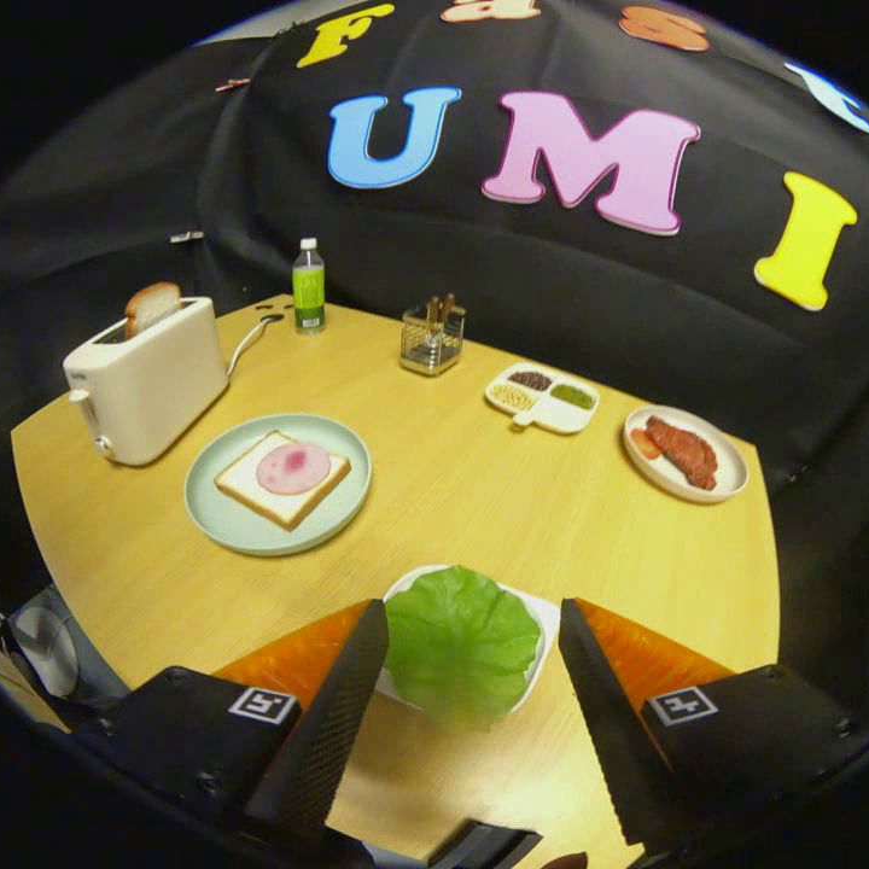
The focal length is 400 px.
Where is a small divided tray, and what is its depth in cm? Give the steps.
Pixel: (530, 402)
Endpoints: (491, 382), (591, 417)
Apparent size = √((591 - 491)² + (417 - 382)²) = 106 px
Actual size ≈ 16.1 cm
Distance from the camera = focal length × actual size / apparent size = 400 × 16.1 / 106 = 60.8 cm
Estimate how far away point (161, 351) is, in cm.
32.0
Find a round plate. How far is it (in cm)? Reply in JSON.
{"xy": [235, 526], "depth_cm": 31.8}
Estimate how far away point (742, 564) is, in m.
0.37
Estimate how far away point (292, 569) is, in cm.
30.6
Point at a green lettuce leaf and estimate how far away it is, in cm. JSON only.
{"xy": [460, 623], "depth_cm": 25.4}
